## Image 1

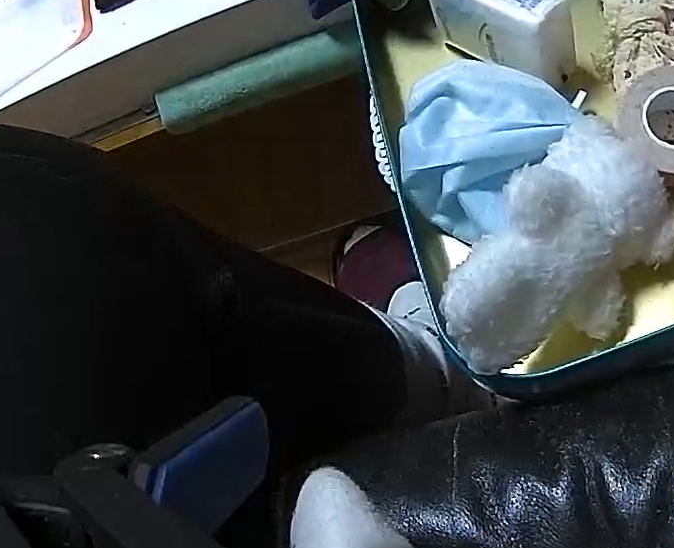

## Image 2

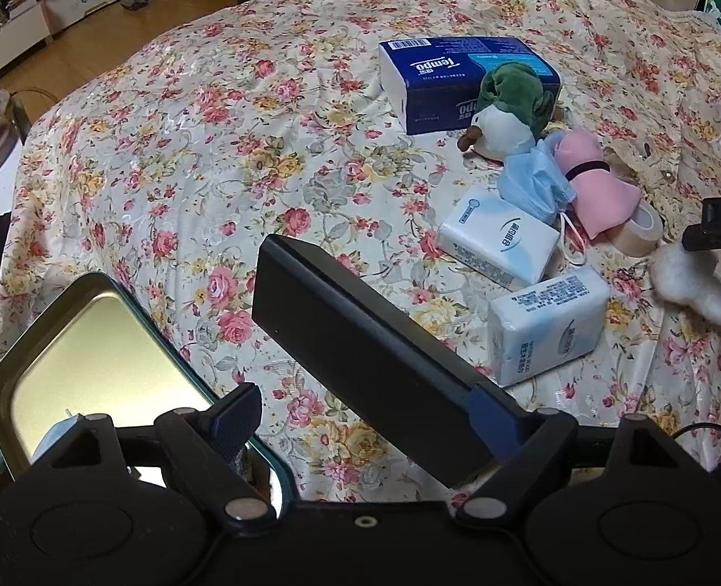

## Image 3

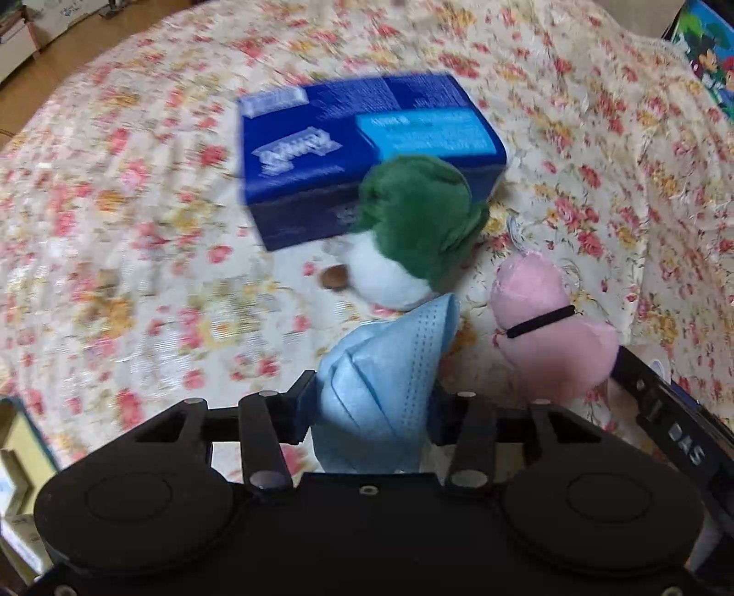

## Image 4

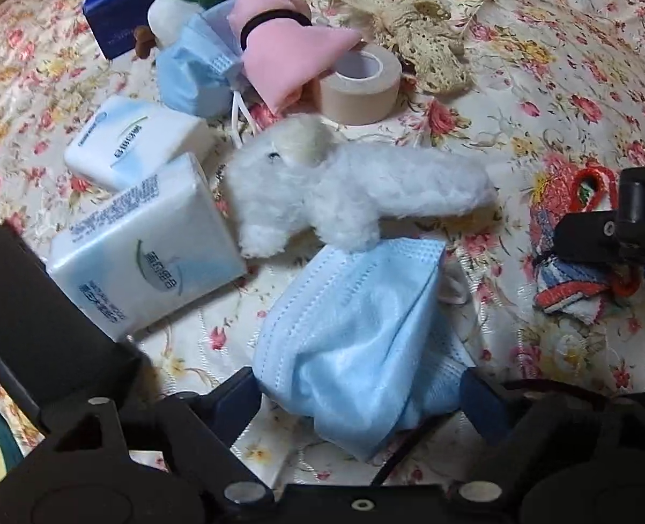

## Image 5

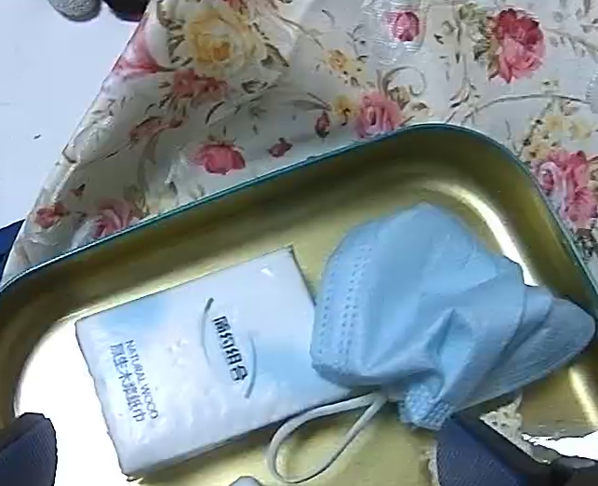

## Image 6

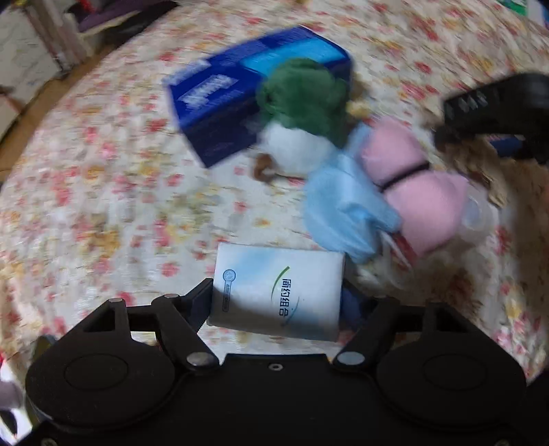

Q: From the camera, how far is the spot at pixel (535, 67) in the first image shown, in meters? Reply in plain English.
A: From where the picture was taken, the spot at pixel (535, 67) in the first image shown is about 0.318 metres away.
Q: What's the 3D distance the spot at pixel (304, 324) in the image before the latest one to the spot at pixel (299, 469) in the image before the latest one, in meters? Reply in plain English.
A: Between the spot at pixel (304, 324) in the image before the latest one and the spot at pixel (299, 469) in the image before the latest one, the distance is 0.049 metres.
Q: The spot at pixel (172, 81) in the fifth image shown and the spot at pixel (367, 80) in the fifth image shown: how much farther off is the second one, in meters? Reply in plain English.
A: From the viewpoint, the spot at pixel (367, 80) in the fifth image shown is farther than the spot at pixel (172, 81) in the fifth image shown by approximately 0.057 metres.
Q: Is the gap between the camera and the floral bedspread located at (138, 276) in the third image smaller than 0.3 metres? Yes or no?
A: yes
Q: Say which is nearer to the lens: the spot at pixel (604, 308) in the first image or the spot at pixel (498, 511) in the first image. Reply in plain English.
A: When the spot at pixel (604, 308) in the first image and the spot at pixel (498, 511) in the first image are compared by distance to the camera, the closer is the spot at pixel (498, 511) in the first image.
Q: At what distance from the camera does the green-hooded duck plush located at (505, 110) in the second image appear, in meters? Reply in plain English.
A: The camera's distance to the green-hooded duck plush located at (505, 110) in the second image comes out to 0.272 metres.
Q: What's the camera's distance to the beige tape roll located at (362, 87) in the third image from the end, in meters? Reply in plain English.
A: The camera is separated from the beige tape roll located at (362, 87) in the third image from the end by 0.184 metres.
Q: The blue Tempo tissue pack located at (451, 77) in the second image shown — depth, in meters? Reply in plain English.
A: The blue Tempo tissue pack located at (451, 77) in the second image shown sits 0.295 metres from the camera.
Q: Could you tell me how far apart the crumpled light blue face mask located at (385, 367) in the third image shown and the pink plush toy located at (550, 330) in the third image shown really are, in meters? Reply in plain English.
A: Taking depth into account, the crumpled light blue face mask located at (385, 367) in the third image shown and the pink plush toy located at (550, 330) in the third image shown are 0.095 metres apart.
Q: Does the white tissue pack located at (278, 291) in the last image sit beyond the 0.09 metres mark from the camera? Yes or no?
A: yes
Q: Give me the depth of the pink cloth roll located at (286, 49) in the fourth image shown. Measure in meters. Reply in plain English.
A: In camera coordinates, the pink cloth roll located at (286, 49) in the fourth image shown has a depth of 0.182 metres.
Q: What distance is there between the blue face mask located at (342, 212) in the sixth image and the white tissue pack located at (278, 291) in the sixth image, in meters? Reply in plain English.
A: A straight line from the blue face mask located at (342, 212) in the sixth image to the white tissue pack located at (278, 291) in the sixth image would be 0.053 metres long.
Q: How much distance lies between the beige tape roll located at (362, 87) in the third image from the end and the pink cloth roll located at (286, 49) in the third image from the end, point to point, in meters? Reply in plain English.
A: The distance separating the beige tape roll located at (362, 87) in the third image from the end and the pink cloth roll located at (286, 49) in the third image from the end is roughly 0.043 metres.
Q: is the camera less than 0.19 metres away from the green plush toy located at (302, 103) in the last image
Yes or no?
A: yes
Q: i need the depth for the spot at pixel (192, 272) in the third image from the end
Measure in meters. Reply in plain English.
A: The image puts the spot at pixel (192, 272) in the third image from the end at a depth of 0.154 metres.
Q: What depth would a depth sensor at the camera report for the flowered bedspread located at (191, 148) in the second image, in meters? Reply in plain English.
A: From where the picture was taken, the flowered bedspread located at (191, 148) in the second image is about 0.335 metres away.
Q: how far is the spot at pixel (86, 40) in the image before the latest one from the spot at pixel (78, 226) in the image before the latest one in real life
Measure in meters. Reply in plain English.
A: The 3D distance between the spot at pixel (78, 226) in the image before the latest one and the spot at pixel (86, 40) in the image before the latest one comes to 0.102 metres.
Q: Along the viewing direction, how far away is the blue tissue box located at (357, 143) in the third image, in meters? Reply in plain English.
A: From the lens, the blue tissue box located at (357, 143) in the third image is about 0.167 metres away.
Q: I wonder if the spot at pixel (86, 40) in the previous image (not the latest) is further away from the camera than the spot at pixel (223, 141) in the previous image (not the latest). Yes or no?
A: yes
